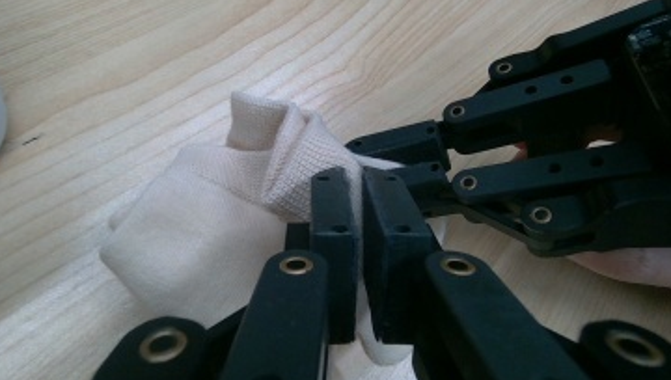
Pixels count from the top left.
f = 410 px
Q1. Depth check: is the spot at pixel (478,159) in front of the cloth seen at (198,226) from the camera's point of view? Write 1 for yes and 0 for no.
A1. 0

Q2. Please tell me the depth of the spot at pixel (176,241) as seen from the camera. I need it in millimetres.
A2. ~95 mm

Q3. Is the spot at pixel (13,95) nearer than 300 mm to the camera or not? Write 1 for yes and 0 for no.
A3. 1

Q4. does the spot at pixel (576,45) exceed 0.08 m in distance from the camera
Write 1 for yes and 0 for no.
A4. 1

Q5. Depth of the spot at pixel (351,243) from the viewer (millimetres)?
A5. ~78 mm

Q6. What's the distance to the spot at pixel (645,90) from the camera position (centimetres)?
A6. ~11.1 cm

